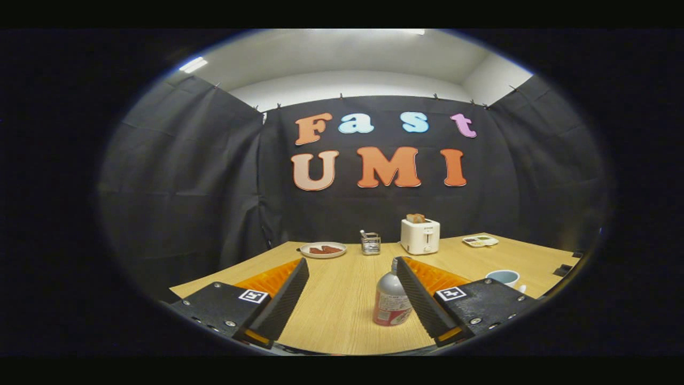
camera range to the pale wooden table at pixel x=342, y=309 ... 300mm
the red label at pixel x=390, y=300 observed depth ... 217mm
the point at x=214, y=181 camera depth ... 709mm
